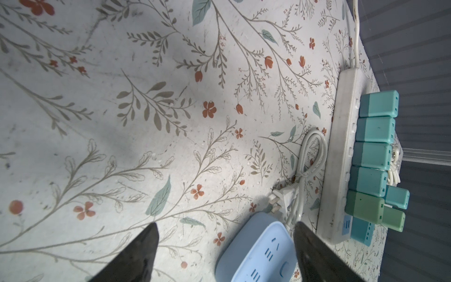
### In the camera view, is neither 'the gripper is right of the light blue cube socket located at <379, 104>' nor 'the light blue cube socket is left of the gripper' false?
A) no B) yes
A

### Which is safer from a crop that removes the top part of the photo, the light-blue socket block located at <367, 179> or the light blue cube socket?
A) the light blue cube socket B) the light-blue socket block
B

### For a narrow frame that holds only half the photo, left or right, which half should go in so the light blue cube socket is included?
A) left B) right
B

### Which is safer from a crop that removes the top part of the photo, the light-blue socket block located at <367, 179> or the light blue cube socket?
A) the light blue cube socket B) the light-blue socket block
B

